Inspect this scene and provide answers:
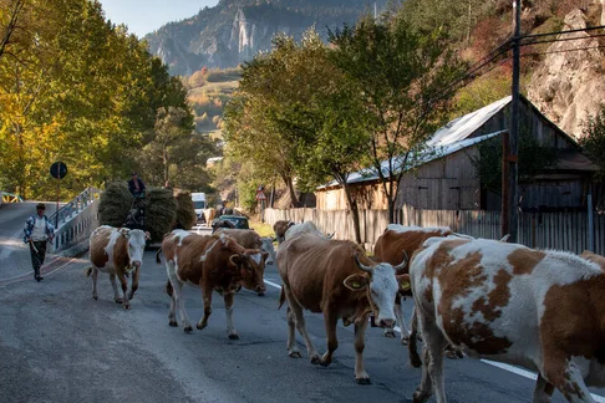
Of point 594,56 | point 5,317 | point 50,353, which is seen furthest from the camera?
point 594,56

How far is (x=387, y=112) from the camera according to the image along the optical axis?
27.1 m

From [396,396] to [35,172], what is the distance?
139ft

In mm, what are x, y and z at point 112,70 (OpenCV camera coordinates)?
(-12741, -8824, 42918)

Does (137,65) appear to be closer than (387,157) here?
No

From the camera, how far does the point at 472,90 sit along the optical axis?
56.5 m

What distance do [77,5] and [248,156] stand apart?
14.2 m

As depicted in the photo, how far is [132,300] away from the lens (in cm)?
1371

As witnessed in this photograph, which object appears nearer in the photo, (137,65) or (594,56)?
(594,56)

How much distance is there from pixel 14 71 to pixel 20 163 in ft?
19.2

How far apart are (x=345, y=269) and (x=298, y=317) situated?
1490 mm

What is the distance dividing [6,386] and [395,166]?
23331 millimetres

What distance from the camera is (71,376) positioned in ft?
23.9

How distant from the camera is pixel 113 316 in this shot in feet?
37.9

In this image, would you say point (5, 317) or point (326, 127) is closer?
point (5, 317)

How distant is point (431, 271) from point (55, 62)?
38319mm

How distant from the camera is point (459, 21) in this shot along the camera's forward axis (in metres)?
68.3

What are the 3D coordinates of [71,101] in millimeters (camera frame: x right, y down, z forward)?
(-14684, -6381, 40752)

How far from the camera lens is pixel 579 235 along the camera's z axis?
58.1 feet

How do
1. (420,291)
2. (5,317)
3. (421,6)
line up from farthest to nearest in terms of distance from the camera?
(421,6)
(5,317)
(420,291)

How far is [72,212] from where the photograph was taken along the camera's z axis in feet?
90.9

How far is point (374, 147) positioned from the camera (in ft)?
83.1

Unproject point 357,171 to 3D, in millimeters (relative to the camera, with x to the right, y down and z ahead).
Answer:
(2563, -1411, 29369)
